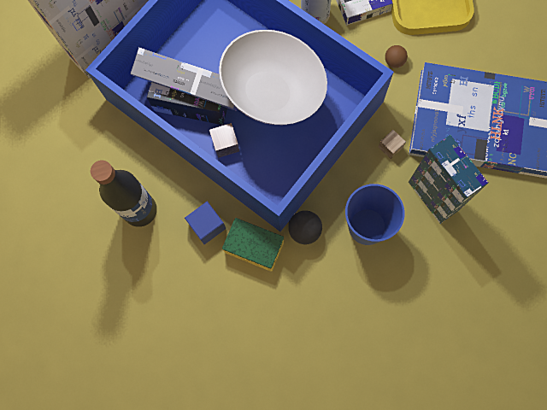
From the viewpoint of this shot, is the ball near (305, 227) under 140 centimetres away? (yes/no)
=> Yes.
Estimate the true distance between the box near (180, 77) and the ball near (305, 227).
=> 32.4 centimetres.
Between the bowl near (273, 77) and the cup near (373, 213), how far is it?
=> 28.6 centimetres.
